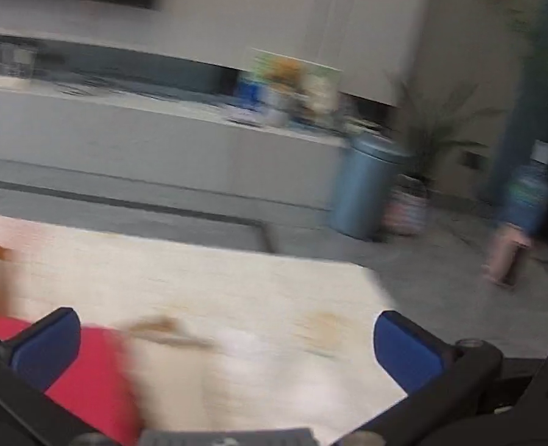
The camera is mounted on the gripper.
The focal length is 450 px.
Estimate the camera's range to point (450, 113). Give it in m.
2.06 m

What's the camera depth reading for point (542, 307)? Give it in m.
1.64 m

Give an estimate of the distance between point (321, 14) and point (542, 307). Give it in m.
1.53 m

How far is point (532, 67) from where the picture was taken? Give it in m.
2.03 m

which one is more distant point (264, 356) or point (348, 143)
point (348, 143)

Using depth, how far is point (264, 356) from point (348, 143)? Give it in m.
1.45 m

